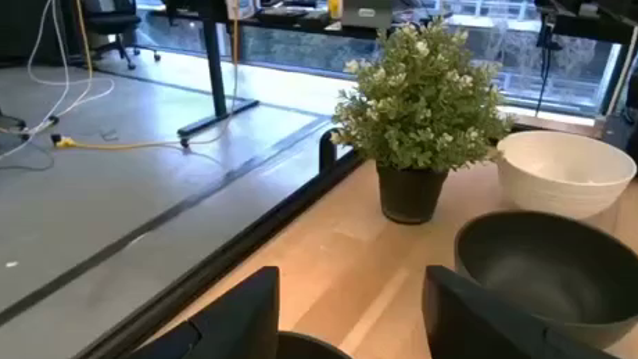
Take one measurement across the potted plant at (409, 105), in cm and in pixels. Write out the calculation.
Actual size ≈ 14.6 cm
Endpoints: (371, 61), (462, 166)
Size in the image = √((462 − 371)² + (166 − 61)²) = 139 px
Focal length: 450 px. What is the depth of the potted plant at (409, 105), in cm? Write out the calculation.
Distance from the camera = focal length × actual size ÷ size in the image = 450 × 14.6 ÷ 139 = 47.3 cm
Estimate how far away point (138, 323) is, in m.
0.404
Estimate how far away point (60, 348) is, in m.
1.488
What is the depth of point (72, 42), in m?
3.977
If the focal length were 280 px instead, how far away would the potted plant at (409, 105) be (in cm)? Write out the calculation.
Distance from the camera = focal length × actual size ÷ size in the image = 280 × 14.6 ÷ 139 = 29.4 cm
